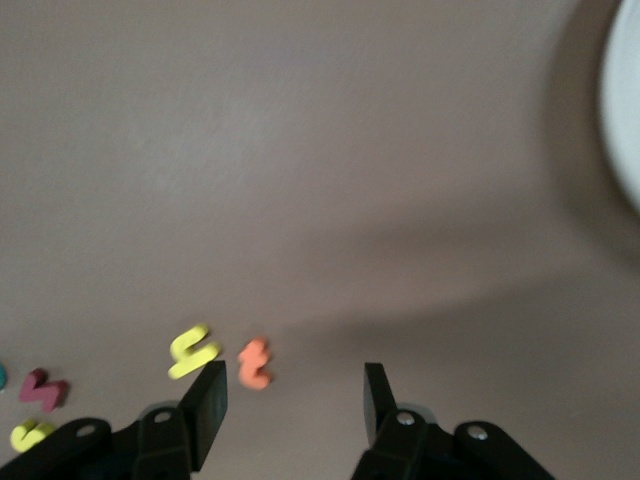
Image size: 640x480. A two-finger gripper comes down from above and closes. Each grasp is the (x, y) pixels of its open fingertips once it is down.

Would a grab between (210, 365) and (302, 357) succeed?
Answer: No

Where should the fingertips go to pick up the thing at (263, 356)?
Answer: [[228, 364], [286, 358]]

